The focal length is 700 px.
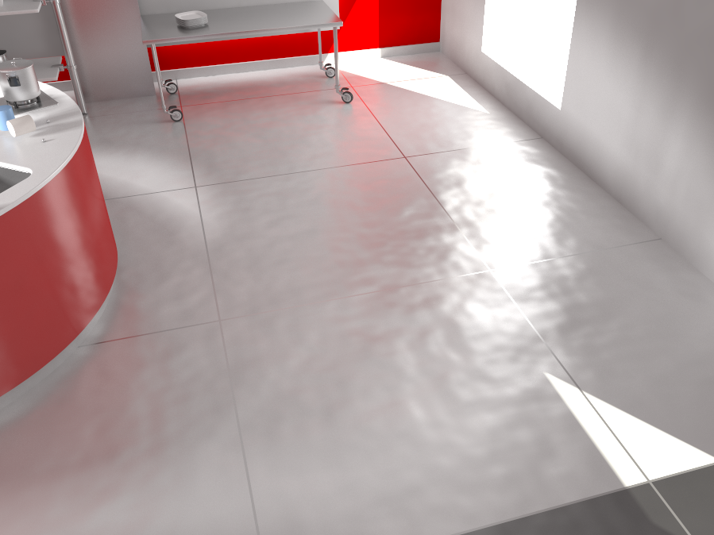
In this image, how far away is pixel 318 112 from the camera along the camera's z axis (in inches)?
230

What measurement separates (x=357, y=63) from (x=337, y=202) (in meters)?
2.74

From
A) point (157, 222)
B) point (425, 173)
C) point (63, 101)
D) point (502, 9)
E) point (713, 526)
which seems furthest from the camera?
point (502, 9)

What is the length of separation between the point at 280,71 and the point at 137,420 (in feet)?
14.4

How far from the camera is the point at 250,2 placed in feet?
19.9

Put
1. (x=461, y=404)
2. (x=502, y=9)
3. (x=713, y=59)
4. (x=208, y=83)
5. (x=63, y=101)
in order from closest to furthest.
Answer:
(x=461, y=404) < (x=713, y=59) < (x=63, y=101) < (x=502, y=9) < (x=208, y=83)

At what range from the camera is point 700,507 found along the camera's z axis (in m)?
2.63

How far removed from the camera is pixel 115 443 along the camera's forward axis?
117 inches

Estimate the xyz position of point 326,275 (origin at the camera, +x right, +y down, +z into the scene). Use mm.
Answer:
(-167, 42, 3926)

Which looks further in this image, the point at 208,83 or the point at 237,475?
the point at 208,83

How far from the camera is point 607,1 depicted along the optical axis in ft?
14.0

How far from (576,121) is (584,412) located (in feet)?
8.18

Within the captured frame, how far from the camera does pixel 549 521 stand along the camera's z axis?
8.52ft

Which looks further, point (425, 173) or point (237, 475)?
point (425, 173)

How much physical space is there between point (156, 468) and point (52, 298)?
3.06ft

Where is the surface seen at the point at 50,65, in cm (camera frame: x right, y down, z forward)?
(-245, -162, 568)

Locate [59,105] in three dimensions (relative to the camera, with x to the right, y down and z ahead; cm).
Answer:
(-156, -85, 373)

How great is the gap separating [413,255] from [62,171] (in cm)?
191

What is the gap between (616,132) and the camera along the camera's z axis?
4.40 m

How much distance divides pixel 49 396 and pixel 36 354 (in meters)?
0.20

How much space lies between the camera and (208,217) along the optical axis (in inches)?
176

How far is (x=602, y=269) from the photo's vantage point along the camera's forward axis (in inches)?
154

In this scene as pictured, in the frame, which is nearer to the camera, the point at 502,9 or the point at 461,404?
the point at 461,404
